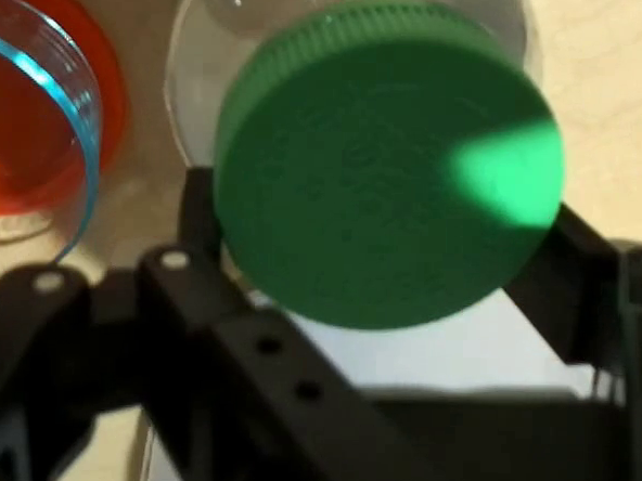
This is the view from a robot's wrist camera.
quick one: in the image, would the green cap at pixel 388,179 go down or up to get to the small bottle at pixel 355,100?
Up
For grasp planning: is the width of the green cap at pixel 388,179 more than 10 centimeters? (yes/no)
No
